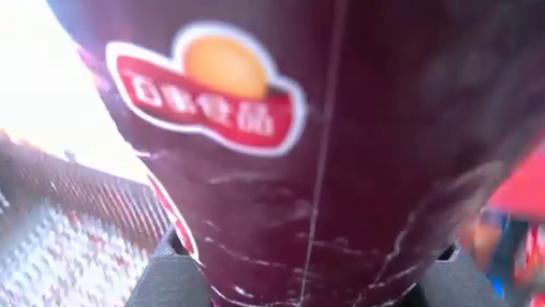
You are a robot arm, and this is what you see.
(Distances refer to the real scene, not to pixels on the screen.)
direct distance pixel (525, 296)–pixel (10, 222) = 68.1 cm
direct distance pixel (6, 260)–pixel (39, 258) = 4.3 cm
direct distance pixel (64, 252)–pixel (32, 269) = 4.0 cm
range to pixel (10, 222) = 43.1 cm
pixel (32, 269) distance from viewpoint = 39.0 cm
pixel (2, 142) depth value = 43.4 cm
measured depth of pixel (64, 252) = 39.5 cm
farther target (pixel (39, 258), pixel (525, 296)) = pixel (525, 296)
